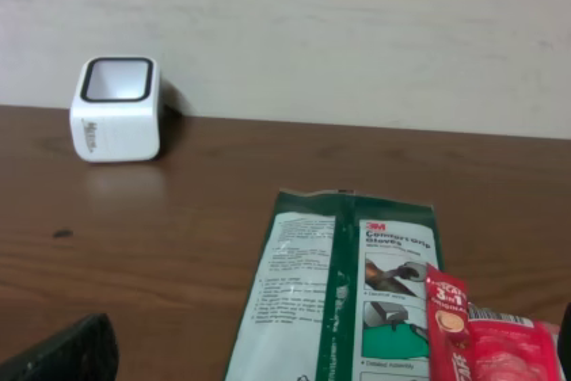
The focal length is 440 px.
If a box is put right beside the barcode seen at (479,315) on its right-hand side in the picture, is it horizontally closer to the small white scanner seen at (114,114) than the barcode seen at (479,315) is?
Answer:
no
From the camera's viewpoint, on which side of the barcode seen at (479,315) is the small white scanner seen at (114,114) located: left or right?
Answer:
left
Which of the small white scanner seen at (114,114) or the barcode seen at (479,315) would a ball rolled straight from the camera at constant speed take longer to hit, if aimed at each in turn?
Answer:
the small white scanner
